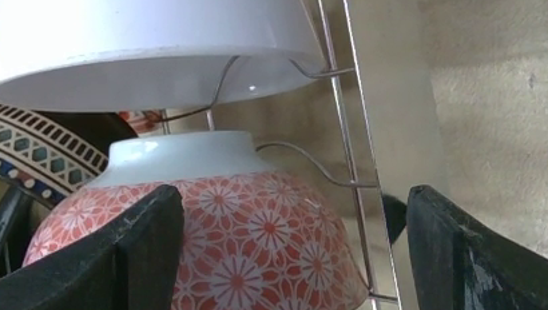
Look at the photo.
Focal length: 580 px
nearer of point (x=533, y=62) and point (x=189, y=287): Point (x=189, y=287).
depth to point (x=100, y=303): 90 mm.
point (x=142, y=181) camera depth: 179 mm.
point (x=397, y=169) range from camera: 165 mm.
